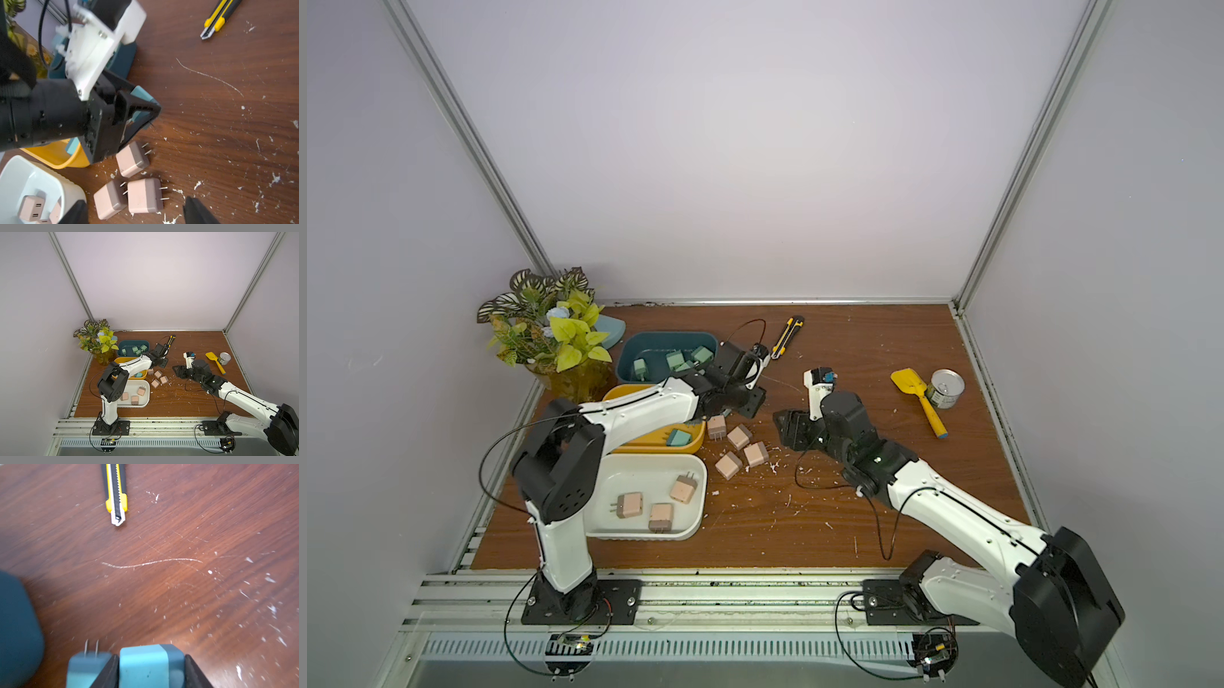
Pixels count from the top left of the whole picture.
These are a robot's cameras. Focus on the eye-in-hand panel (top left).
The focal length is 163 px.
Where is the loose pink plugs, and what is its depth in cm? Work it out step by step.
Location: (145, 195)
Edge pixels: (128, 196), (161, 194)
Size in pixels = sqrt((161 - 128)^2 + (196 - 194)^2) = 33 px
Actual size ≈ 5.0 cm
Distance from the camera = focal length * actual size / size in pixels = 163 * 5.0 / 33 = 24.7 cm
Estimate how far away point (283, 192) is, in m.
0.18
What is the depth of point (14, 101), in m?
0.13
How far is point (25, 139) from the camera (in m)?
0.14
